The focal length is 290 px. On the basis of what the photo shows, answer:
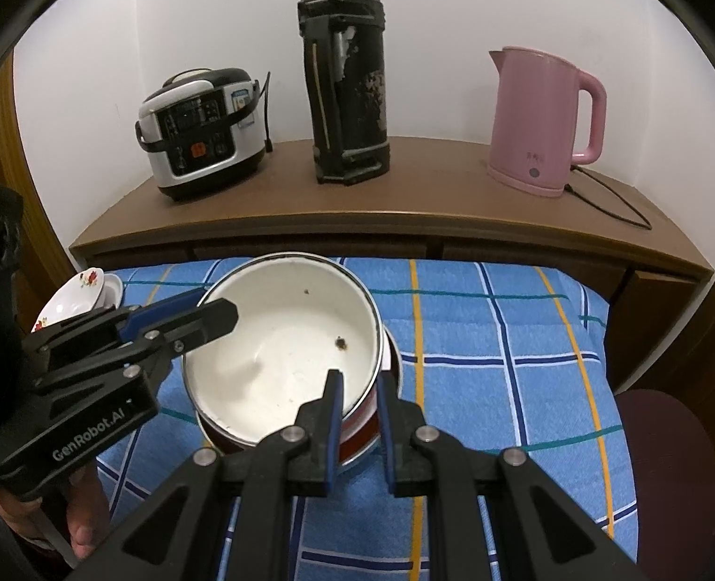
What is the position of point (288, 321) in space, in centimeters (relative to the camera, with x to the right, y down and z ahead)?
(-4.4, 2.0, 18.1)

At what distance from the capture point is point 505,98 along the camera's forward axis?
322mm

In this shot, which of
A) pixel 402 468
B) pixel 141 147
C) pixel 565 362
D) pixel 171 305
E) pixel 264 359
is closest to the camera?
pixel 402 468

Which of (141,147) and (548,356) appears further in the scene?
(141,147)

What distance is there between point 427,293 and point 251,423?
0.202 meters

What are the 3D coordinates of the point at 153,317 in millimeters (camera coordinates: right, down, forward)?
(-110, 13, 125)

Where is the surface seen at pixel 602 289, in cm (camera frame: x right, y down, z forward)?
(39.5, -0.8, 33.7)

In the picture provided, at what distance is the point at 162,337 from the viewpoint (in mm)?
100

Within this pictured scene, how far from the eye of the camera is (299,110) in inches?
22.83

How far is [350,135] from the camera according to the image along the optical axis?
1.115 feet

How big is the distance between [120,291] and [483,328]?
458 millimetres

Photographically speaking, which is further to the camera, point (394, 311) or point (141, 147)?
point (141, 147)

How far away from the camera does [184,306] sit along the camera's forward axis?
0.462 feet

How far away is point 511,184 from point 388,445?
0.432 metres

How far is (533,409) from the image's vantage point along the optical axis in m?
0.183

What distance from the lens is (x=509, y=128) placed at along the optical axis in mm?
338

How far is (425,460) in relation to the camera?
0.069 meters

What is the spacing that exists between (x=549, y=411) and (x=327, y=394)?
0.193 metres

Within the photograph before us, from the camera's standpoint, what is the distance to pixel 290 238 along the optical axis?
0.351 meters

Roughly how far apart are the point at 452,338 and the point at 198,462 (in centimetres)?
22.0

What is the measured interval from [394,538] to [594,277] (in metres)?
0.430

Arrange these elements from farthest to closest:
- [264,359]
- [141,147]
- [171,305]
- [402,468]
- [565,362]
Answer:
1. [141,147]
2. [565,362]
3. [264,359]
4. [171,305]
5. [402,468]

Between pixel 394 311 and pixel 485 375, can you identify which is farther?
pixel 394 311
